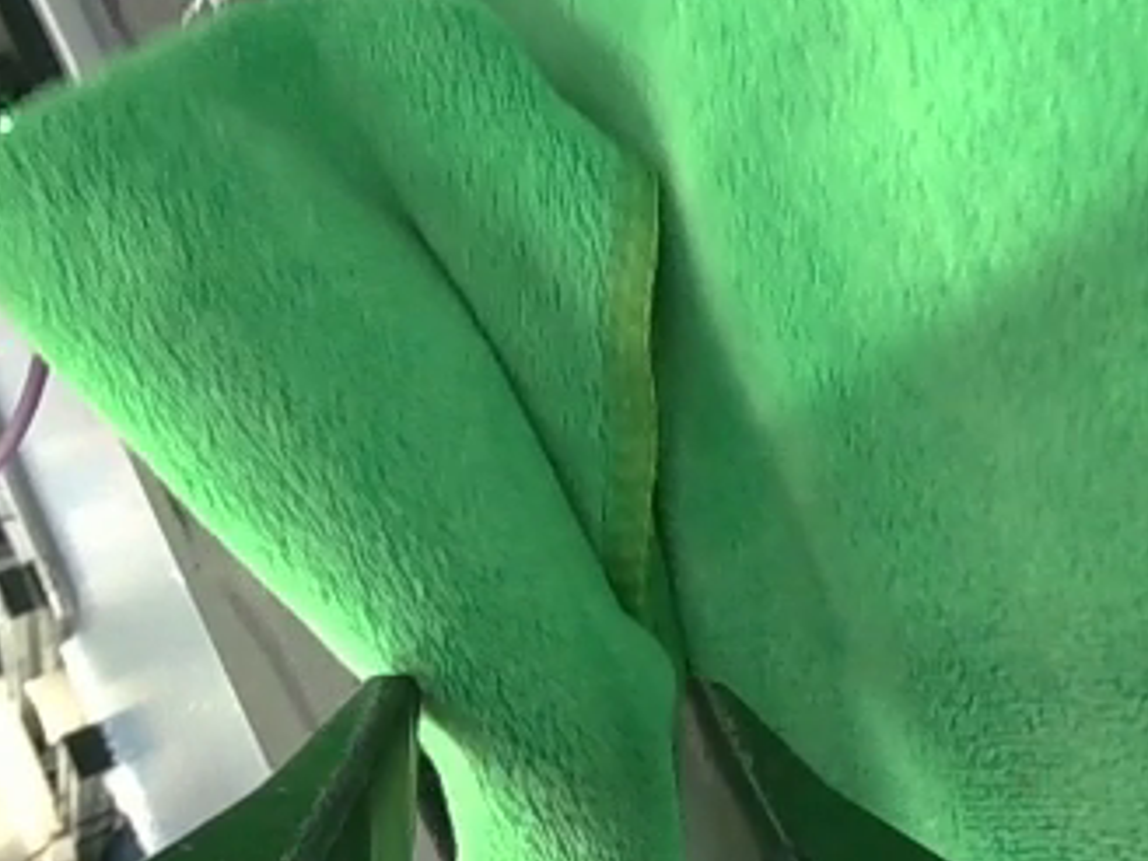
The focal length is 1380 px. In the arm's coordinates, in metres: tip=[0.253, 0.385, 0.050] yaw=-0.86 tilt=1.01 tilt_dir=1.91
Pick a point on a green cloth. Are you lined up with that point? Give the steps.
Green cloth: at (1118, 78)
Where the gripper would land, going straight down: (599, 676)
Error right in the picture ≈ 0.031 m
Error up in the picture ≈ 0.067 m
Picture right, in the arm's axes = (cos(yaw), sin(yaw)) = (cos(-0.86), sin(-0.86)) = (0.652, -0.758)
Picture up, in the arm's axes = (-sin(yaw), cos(yaw)) = (0.758, 0.652)
Move = error right · picture right + error up · picture up = 0.031 · (0.652, -0.758) + 0.067 · (0.758, 0.652) = (0.071, 0.020) m
Goal = tip + move = (0.253, 0.385) + (0.071, 0.020) = (0.324, 0.405) m
Distance to move = √(0.071² + 0.020²) = 0.074 m
Lined up (within 0.02 m)? 0.074 ≥ 0.02, so no
